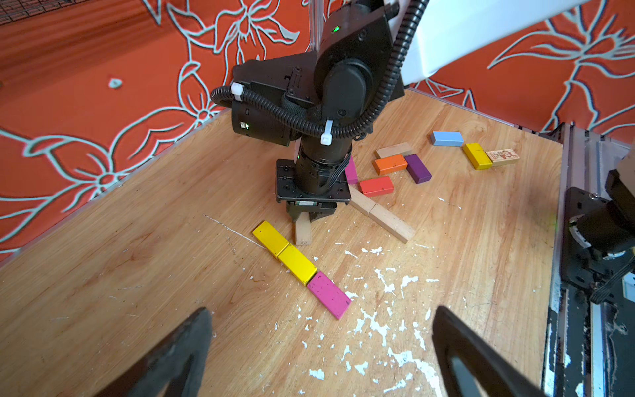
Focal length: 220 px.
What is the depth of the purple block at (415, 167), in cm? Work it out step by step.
Actual span: about 6.4 cm
Endpoints: (407, 155), (425, 181)
Apparent span = sqrt((425 - 407)^2 + (181 - 155)^2) = 32 px
Distance = focal length * actual span / apparent span = 220 * 6.4 / 32 = 44.0 cm
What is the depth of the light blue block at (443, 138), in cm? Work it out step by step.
Actual span: about 7.0 cm
Endpoints: (430, 138), (463, 139)
Apparent span = sqrt((463 - 430)^2 + (139 - 138)^2) = 33 px
Distance = focal length * actual span / apparent span = 220 * 7.0 / 33 = 46.7 cm
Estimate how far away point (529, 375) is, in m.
0.273
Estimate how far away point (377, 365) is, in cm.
27.9
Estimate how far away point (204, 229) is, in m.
0.383
